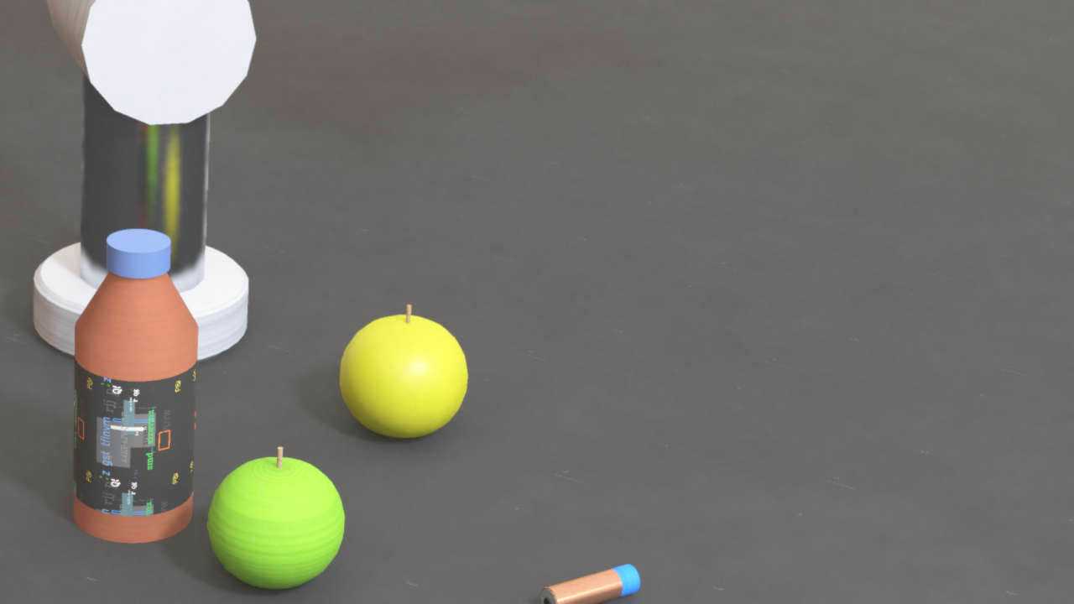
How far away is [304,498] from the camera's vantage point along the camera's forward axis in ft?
3.226

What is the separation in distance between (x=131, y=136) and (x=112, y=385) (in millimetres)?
223

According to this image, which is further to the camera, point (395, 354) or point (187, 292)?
point (187, 292)

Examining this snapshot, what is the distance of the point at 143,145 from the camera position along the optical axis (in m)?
1.180

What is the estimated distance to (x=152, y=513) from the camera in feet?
3.384

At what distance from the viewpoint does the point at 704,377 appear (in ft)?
4.179

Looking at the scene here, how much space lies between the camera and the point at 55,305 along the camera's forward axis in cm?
120.7

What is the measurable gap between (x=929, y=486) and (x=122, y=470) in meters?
0.445

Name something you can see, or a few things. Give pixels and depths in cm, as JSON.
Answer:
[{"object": "bottle", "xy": [135, 397], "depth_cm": 100.3}]

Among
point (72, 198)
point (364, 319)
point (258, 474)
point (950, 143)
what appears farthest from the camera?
point (950, 143)

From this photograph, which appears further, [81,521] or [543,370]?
[543,370]

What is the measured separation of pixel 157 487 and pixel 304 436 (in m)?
0.141

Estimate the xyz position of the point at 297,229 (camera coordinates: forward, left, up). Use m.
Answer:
(1.428, 0.162, 0.049)

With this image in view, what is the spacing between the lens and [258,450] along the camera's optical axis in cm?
113.4

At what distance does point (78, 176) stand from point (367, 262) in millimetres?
239

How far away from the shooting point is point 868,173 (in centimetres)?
164.7

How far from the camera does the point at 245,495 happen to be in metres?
0.981

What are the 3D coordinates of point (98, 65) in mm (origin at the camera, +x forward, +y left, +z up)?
(1134, 236, 127)
